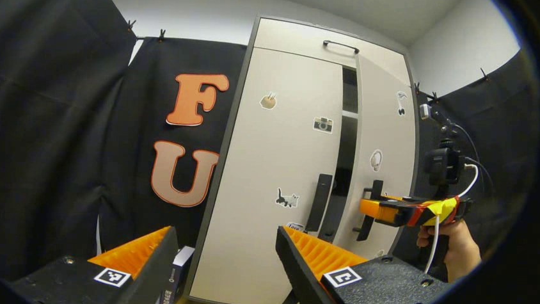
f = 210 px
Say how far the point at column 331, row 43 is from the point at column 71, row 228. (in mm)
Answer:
1323mm
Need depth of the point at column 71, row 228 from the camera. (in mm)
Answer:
519mm
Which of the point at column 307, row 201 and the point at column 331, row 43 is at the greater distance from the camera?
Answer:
the point at column 331, row 43
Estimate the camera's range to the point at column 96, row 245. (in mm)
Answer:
676mm
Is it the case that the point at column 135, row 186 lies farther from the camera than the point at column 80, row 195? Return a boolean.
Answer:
true
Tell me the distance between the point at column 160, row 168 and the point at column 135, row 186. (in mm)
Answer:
191mm
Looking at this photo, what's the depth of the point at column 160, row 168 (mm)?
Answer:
861mm
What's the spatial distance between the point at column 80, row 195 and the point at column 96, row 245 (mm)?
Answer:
361mm
